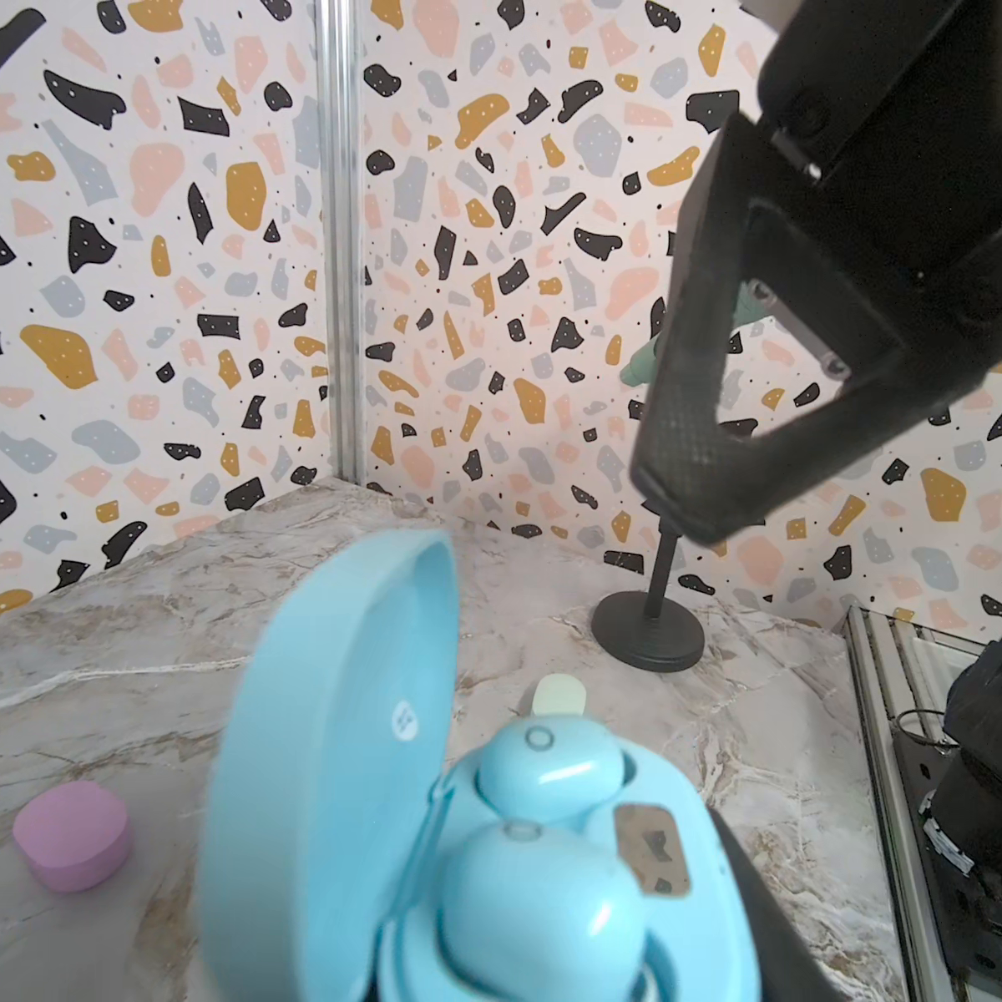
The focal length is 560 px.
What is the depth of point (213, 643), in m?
0.47
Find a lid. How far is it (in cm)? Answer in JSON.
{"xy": [301, 840], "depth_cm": 4.1}
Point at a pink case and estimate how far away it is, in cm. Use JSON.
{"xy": [73, 829], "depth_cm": 29.9}
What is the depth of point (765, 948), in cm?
6.1
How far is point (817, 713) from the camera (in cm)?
51.0
